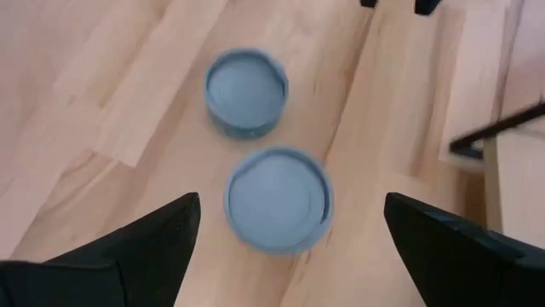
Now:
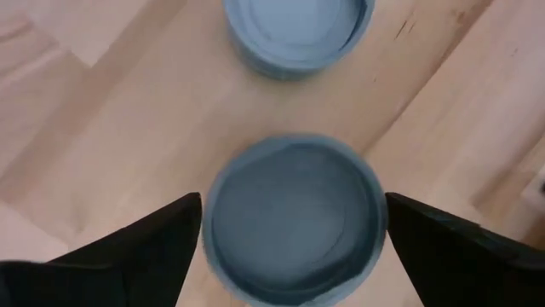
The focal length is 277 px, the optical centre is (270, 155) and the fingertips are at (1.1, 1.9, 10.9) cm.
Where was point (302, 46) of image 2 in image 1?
[258, 114]
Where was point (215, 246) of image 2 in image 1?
[237, 228]
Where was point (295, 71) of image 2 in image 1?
[258, 127]
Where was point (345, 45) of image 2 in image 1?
[280, 105]
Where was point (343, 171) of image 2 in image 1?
[298, 161]
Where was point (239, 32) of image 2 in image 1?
[219, 114]
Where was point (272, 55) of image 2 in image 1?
[242, 123]
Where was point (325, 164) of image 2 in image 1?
[287, 160]
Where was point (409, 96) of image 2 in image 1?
[335, 125]
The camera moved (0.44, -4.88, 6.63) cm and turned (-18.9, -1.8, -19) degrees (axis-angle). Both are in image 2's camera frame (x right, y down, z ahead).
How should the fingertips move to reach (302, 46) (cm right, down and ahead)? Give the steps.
Same point in image 1: (258, 114)
Lens distortion: small
Corrected for the turn = (258, 114) rotated by (18.9, 1.8, 19) degrees = (298, 13)
Disparity in y = 13 - 46 = -33 px
Pixels from centre = 13 - 155 = -142 px
Depth = (focal length · move down - pixels from centre · move ahead) / disparity = (277 · (-4.88) - (-142) · 6.63) / (-33) = (-1351.76 - (-941.46)) / (-33) = -410.3 / (-33) = 12.4 cm
Right of the camera = (x - centre x) · depth / focal length = (302 - 270) · 12.4 / 277 = 1.4 cm
Down from the camera = (y - centre y) · depth / focal length = (46 - 155) · 12.4 / 277 = -4.9 cm
Offset = (right, down, depth) - fingertips = (1.4, -4.9, 12.4) - (1.1, 1.9, 10.9) = (0.3, -6.8, 1.5) cm
Is that point where the fingertips would close? no
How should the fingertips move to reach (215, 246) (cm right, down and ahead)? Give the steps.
Same point in image 1: (237, 228)
Lens distortion: small
Corrected for the turn = (237, 228) rotated by (18.9, 1.8, 19) degrees = (240, 124)
Disparity in y = 124 - 246 = -122 px
Pixels from centre = 124 - 155 = -31 px
Depth = (focal length · move down - pixels from centre · move ahead) / disparity = (277 · (-4.88) - (-31) · 6.63) / (-122) = (-1351.76 - (-205.53)) / (-122) = -1146.23 / (-122) = 9.4 cm
Right of the camera = (x - centre x) · depth / focal length = (215 - 270) · 9.4 / 277 = -1.9 cm
Down from the camera = (y - centre y) · depth / focal length = (246 - 155) · 9.4 / 277 = 3.1 cm
Offset = (right, down, depth) - fingertips = (-1.9, 3.1, 9.4) - (1.1, 1.9, 10.9) = (-3.0, 1.2, -1.5) cm
Is that point where the fingertips would close? maybe
